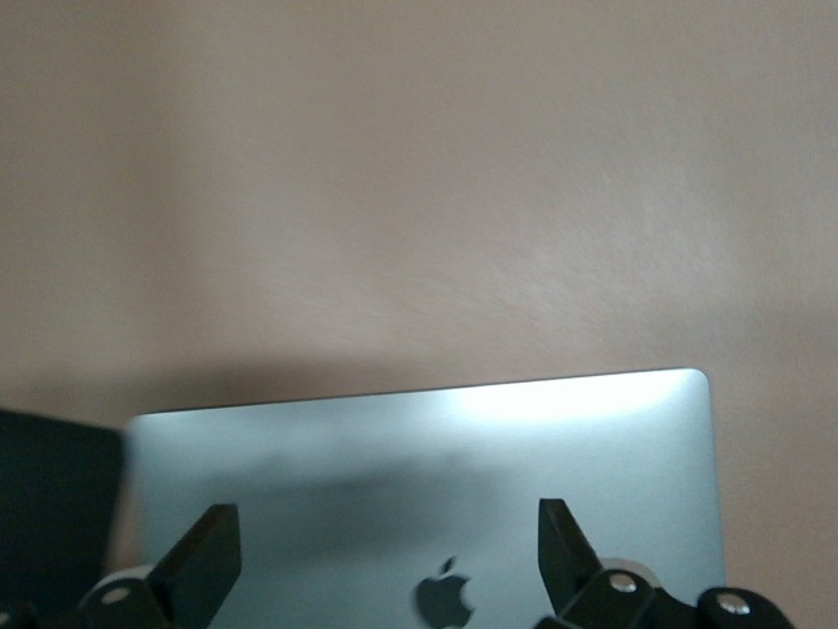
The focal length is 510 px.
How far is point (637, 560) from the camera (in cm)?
26.8
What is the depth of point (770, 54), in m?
0.280
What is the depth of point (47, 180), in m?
0.267
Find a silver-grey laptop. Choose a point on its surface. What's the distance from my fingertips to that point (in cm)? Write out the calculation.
Where the fingertips would meet: at (391, 512), depth ≈ 16.4 cm
Silver-grey laptop: at (371, 497), depth ≈ 26.4 cm
Ahead = object depth − fingertip depth = 26.4 − 16.4 = 10.0 cm
Right of the fingertips ≈ -1.7 cm
Down from the fingertips ≈ 3.0 cm
Total distance = √(ahead² + right² + down²) = √(10.0² + (-1.7)² + 3.0²) = 10.6 cm
